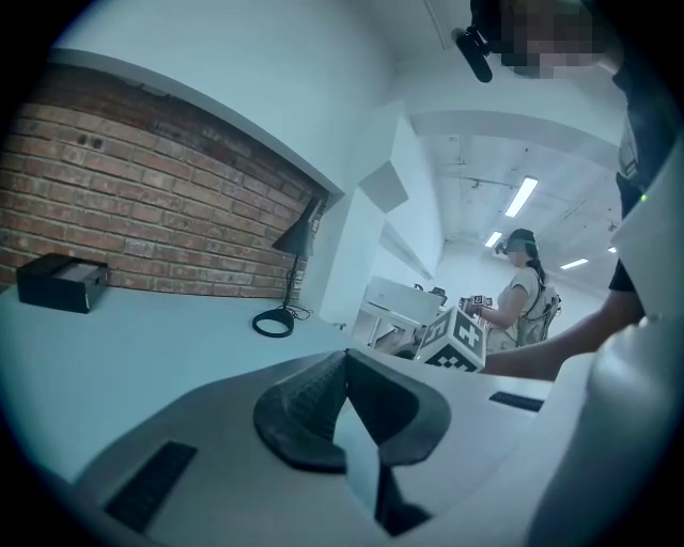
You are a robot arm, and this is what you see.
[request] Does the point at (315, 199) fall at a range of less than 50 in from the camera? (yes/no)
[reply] Yes
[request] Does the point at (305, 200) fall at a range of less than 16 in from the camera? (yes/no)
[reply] No
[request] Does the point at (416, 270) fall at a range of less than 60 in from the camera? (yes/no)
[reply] No
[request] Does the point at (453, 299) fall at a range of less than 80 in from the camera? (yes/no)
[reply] No
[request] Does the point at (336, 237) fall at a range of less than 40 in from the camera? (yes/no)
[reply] Yes
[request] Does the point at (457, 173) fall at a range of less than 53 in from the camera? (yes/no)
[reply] No
